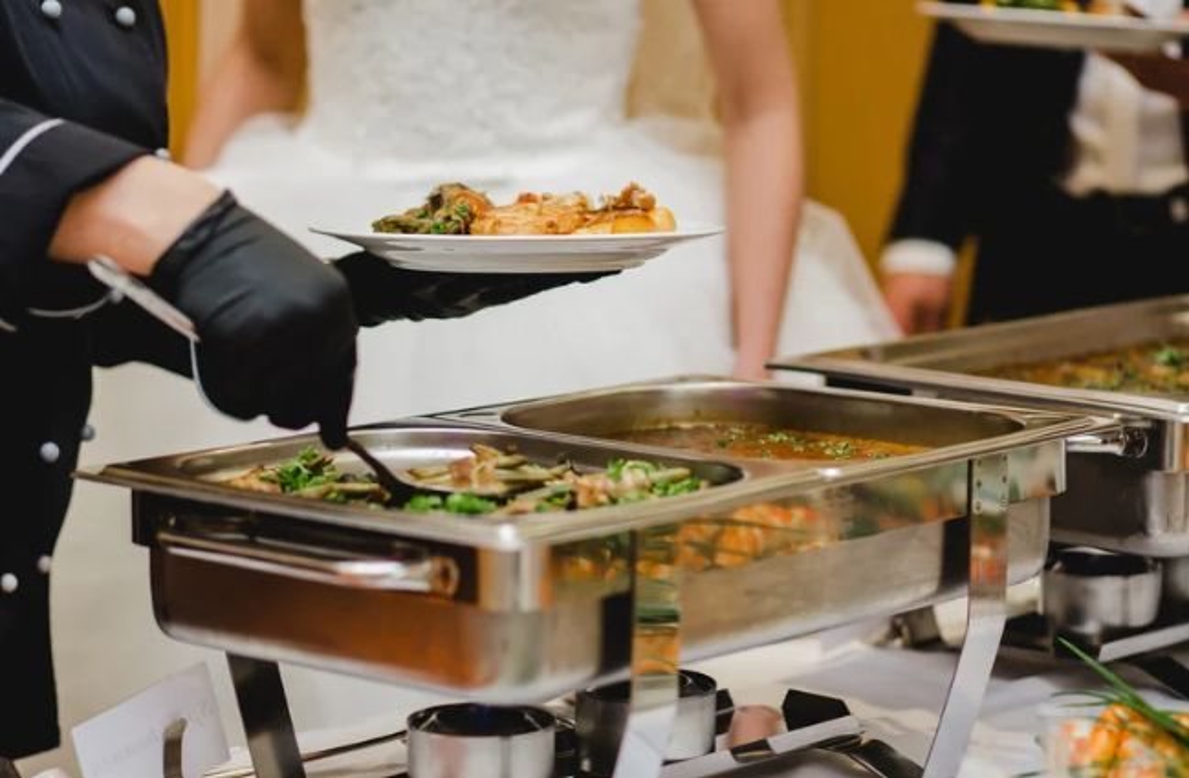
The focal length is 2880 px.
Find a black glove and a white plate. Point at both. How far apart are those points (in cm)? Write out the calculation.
Black glove: pixel (436, 288), depth ≈ 198.1 cm
White plate: pixel (523, 248), depth ≈ 184.8 cm
Difference across the image ≈ 6.6 cm
Depth difference = 198.1 − 184.8 = 13.3 cm
Total distance = √(difference across the image² + depth difference²) = √(6.6² + 13.3²) = 14.8 cm
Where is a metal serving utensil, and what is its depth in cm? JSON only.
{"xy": [189, 334], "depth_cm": 166.3}
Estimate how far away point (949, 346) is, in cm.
242.6
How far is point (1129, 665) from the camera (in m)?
2.284
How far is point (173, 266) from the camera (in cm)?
167.2
